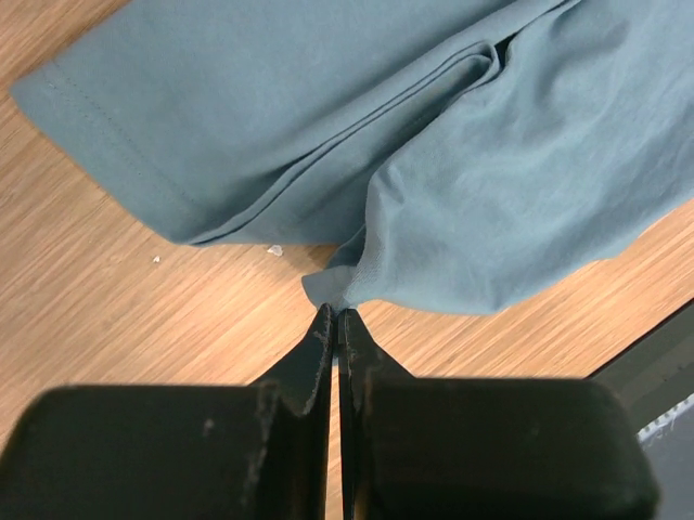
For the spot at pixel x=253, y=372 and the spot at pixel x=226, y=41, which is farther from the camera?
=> the spot at pixel x=253, y=372
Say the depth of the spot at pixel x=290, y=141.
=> 196 mm
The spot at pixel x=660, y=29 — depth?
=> 218 mm
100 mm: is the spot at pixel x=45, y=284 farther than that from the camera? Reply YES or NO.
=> YES
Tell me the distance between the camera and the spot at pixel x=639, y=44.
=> 216 mm
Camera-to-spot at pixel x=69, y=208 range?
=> 193 mm
